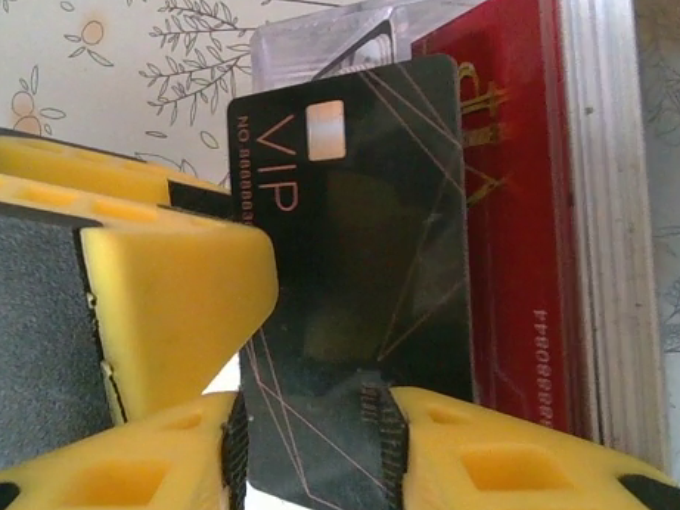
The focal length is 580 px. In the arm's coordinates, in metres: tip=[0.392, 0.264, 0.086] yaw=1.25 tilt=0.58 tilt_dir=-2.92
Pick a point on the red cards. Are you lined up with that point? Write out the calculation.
Red cards: at (518, 182)
Spot straight below the gripper: (338, 391)
Offset right in the image ≈ 0.033 m
Offset up in the image ≈ 0.036 m
Image right, in the arm's axes = (cos(yaw), sin(yaw)) = (cos(1.25), sin(1.25)) = (0.315, 0.949)
Image up, in the arm's axes = (-sin(yaw), cos(yaw)) = (-0.949, 0.315)
Move = offset right · image right + offset up · image up = 0.033 · (0.315, 0.949) + 0.036 · (-0.949, 0.315) = (-0.024, 0.043) m
Goal = tip + move = (0.392, 0.264) + (-0.024, 0.043) = (0.368, 0.307) m
Length of the move = √((-0.024)² + 0.043²) = 0.049 m
Lined up (within 0.02 m)? 0.049 ≥ 0.02, so no
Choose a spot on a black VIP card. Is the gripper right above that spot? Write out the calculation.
Black VIP card: at (356, 242)
Spot straight below the gripper: (338, 391)
Offset right in the image ≈ 0.005 m
Offset up in the image ≈ 0.027 m
Image right, in the arm's axes = (cos(yaw), sin(yaw)) = (cos(1.25), sin(1.25)) = (0.315, 0.949)
Image up, in the arm's axes = (-sin(yaw), cos(yaw)) = (-0.949, 0.315)
Move = offset right · image right + offset up · image up = 0.005 · (0.315, 0.949) + 0.027 · (-0.949, 0.315) = (-0.024, 0.013) m
Goal = tip + move = (0.392, 0.264) + (-0.024, 0.013) = (0.368, 0.277) m
Length of the move = √((-0.024)² + 0.013²) = 0.027 m
Lined up (within 0.02 m)? 0.027 ≥ 0.02, so no
